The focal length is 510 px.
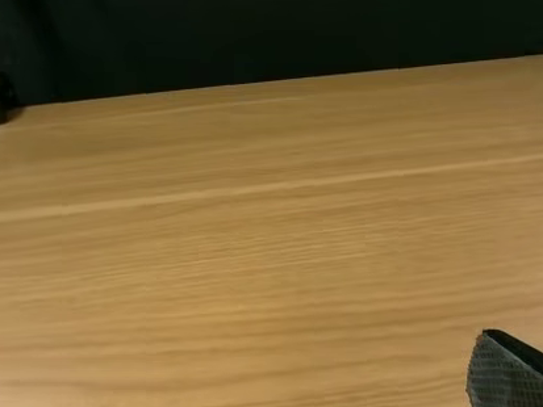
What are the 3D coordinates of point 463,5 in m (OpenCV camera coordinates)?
(0.257, -0.267, 0.693)

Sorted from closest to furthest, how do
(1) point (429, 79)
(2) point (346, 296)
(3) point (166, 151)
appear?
1. (2) point (346, 296)
2. (3) point (166, 151)
3. (1) point (429, 79)

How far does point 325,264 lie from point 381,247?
0.143ft

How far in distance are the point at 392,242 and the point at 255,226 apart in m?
0.098

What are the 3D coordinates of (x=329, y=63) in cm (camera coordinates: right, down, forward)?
(8.1, -19.8, 72.0)

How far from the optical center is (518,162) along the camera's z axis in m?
0.453

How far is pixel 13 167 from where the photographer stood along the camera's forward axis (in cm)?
46.7

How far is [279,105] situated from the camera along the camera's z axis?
22.24 inches

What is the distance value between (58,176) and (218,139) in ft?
0.514

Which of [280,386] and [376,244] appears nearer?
[280,386]

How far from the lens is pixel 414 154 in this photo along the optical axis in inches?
18.47

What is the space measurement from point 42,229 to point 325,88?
0.359 meters

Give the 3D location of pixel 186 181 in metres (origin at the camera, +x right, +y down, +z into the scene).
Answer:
(-0.075, -0.019, 0.440)

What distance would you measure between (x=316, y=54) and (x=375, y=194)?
35.8 centimetres

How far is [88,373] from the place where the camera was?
10.93 inches

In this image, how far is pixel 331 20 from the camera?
68.7 centimetres

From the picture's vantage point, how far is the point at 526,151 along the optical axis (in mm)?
468

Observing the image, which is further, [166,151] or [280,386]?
[166,151]

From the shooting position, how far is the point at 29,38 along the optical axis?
26.00 inches

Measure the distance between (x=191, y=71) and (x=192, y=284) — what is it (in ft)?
1.468

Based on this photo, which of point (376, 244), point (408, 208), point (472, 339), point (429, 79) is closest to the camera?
point (472, 339)

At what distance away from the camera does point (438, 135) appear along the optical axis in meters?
0.497

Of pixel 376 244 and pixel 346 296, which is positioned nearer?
pixel 346 296
